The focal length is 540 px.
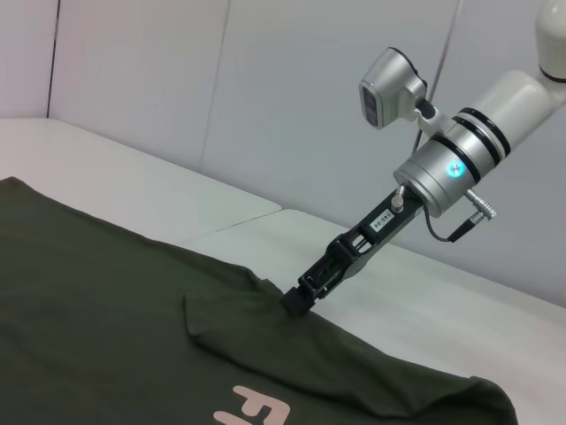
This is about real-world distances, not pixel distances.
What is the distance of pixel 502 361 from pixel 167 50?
75.4 cm

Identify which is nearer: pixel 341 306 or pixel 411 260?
pixel 341 306

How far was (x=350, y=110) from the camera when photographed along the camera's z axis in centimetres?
85.8

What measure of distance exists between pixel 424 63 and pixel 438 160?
374 millimetres

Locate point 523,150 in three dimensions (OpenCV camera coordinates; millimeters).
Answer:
(345, -92, 761)

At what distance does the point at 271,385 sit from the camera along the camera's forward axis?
16.80 inches

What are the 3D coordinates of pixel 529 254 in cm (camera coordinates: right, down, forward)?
(36.2, 5.6, 78.2)

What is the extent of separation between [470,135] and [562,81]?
0.311 feet

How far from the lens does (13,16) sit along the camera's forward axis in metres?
0.987

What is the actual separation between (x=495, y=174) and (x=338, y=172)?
0.238 meters

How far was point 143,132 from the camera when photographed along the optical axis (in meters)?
1.043

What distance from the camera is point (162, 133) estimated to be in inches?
40.35

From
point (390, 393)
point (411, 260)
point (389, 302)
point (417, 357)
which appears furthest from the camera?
point (411, 260)

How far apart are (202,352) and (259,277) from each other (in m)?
0.185

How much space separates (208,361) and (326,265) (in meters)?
0.134

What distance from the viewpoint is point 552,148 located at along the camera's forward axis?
74.5 cm

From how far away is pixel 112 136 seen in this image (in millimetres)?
1076

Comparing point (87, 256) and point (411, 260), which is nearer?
point (87, 256)

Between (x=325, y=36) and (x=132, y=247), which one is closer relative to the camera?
(x=132, y=247)

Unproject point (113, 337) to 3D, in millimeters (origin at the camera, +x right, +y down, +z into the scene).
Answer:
(-132, 98, 438)

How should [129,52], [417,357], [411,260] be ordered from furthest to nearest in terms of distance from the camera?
1. [129,52]
2. [411,260]
3. [417,357]

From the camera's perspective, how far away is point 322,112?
0.879m

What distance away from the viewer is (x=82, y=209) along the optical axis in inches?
27.41
